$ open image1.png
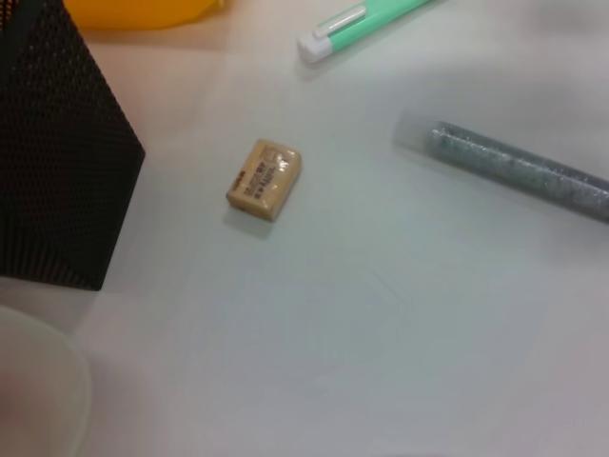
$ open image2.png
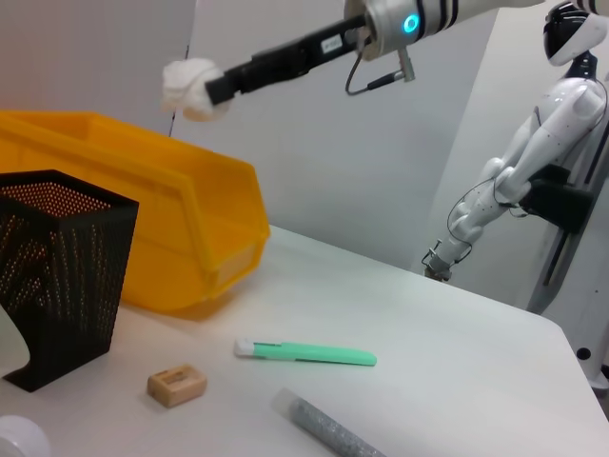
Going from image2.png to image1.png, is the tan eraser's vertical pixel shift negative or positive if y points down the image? negative
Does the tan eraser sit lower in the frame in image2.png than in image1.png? yes
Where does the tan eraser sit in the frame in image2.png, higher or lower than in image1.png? lower
